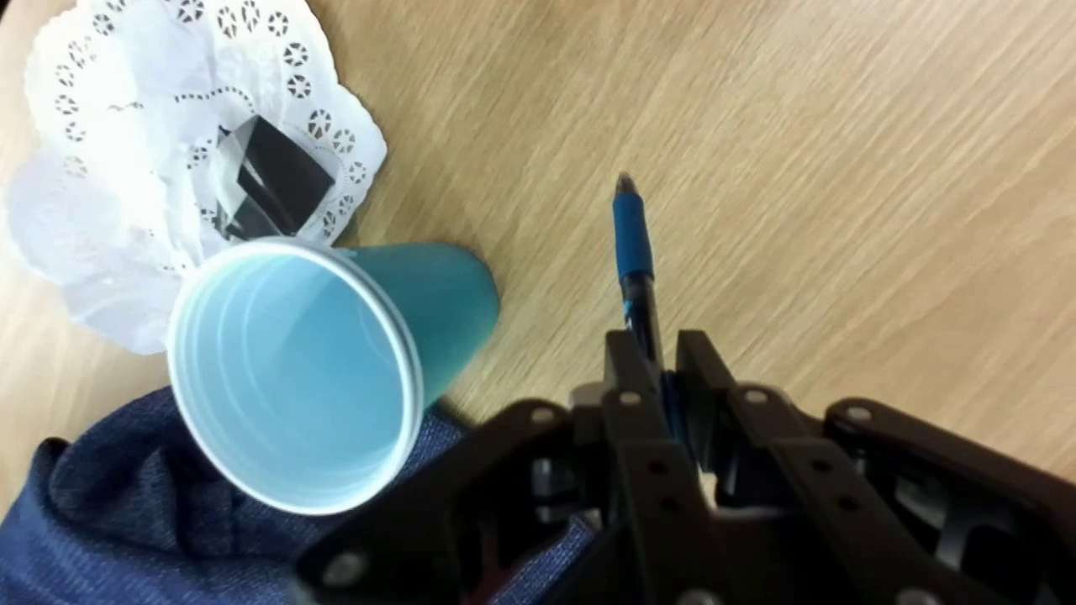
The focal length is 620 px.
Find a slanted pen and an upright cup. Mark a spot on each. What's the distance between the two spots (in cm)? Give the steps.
Slanted pen: pixel (633, 239), depth ≈ 19.2 cm
Upright cup: pixel (333, 374), depth ≈ 28.0 cm
Gap across the image ≈ 13.4 cm
Depth gap = 28.0 − 19.2 = 8.8 cm
Straight-line distance = √(gap across the image² + depth gap²) = √(13.4² + 8.8²) = 16.0 cm
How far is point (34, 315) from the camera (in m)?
0.40
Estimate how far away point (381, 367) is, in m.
0.30
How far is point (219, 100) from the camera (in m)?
0.32
